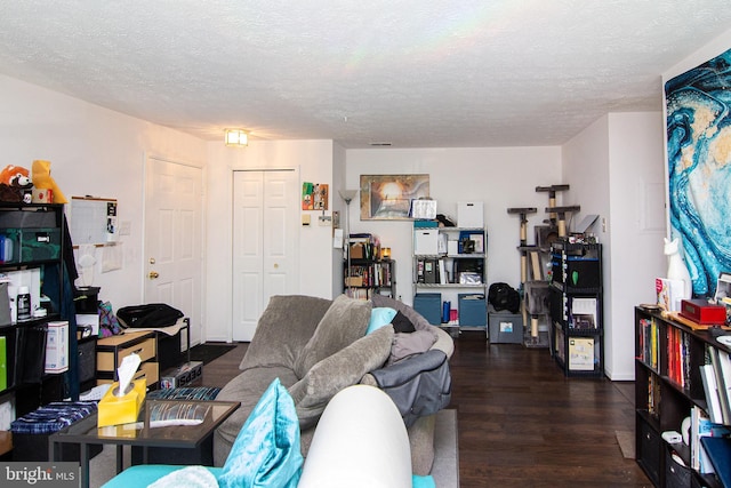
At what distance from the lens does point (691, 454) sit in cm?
231

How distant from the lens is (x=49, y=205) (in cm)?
319

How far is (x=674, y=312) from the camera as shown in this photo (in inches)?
101

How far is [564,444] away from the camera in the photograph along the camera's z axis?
10.1 feet

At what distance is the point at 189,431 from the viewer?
2021 mm

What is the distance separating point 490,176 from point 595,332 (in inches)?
102

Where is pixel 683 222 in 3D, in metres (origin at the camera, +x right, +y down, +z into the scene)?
(2.02, -0.14, 2.90)

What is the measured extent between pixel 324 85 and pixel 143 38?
130 centimetres

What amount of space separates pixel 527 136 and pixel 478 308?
2.26 metres

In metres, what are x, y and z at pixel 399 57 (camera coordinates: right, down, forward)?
(0.22, -1.19, 2.93)

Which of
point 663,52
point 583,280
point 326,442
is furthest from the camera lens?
point 583,280

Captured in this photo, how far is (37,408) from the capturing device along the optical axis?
10.1 feet

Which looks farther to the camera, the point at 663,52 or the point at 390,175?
the point at 390,175

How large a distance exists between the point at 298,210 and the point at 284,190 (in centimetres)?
33

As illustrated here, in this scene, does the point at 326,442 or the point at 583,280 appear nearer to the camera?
the point at 326,442

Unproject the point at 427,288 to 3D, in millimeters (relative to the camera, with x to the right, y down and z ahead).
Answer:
(873, 624, 6402)

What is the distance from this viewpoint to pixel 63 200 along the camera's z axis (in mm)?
3369

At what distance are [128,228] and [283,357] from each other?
233 cm

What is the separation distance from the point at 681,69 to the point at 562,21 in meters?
1.20

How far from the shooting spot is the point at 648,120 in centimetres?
430

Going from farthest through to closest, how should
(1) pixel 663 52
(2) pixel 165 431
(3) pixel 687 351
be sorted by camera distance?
(1) pixel 663 52
(3) pixel 687 351
(2) pixel 165 431

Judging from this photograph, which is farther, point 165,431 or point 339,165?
point 339,165

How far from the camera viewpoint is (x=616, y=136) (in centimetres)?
436
